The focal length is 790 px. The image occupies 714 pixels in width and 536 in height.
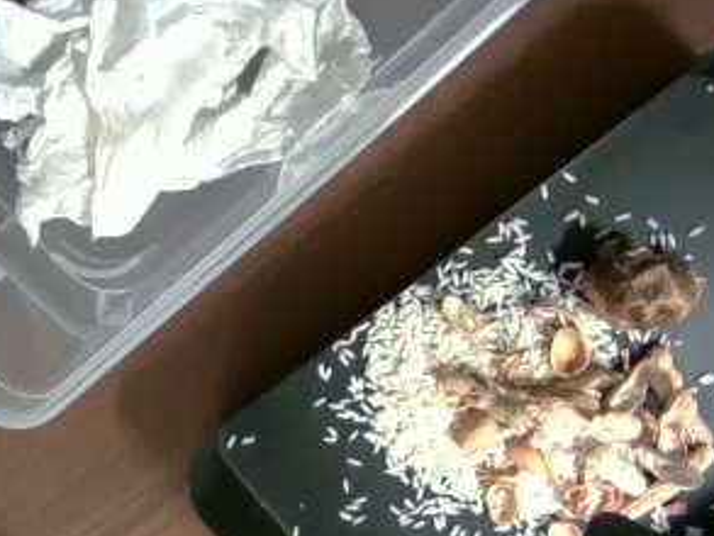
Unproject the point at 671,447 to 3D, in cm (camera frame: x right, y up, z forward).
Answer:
(12.4, -7.3, 35.3)

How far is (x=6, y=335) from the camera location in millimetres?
263

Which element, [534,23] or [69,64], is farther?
[534,23]

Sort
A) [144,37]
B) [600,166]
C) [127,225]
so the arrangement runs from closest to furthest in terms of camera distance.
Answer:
[144,37], [127,225], [600,166]

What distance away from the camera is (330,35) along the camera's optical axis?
30.1 centimetres

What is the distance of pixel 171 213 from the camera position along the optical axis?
324 millimetres

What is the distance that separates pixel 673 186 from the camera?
0.338 metres

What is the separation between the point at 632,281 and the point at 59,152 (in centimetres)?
22.4

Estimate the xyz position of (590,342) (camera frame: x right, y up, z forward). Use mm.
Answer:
(91, -30, 344)

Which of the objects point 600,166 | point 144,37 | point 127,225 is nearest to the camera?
point 144,37

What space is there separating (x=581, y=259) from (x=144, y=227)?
177mm

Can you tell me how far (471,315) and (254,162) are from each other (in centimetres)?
10.8

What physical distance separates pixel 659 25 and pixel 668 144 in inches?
1.81

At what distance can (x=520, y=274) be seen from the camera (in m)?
0.337

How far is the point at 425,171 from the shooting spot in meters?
0.333

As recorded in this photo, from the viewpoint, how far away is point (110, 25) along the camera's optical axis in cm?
27.4

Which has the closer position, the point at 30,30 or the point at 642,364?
the point at 30,30

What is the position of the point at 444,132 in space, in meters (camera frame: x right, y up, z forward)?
(0.033, 0.055, 0.331)

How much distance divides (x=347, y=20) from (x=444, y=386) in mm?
153

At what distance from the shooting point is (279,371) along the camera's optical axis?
343mm

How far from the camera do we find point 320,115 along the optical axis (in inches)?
12.28

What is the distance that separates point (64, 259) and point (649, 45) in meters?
0.249
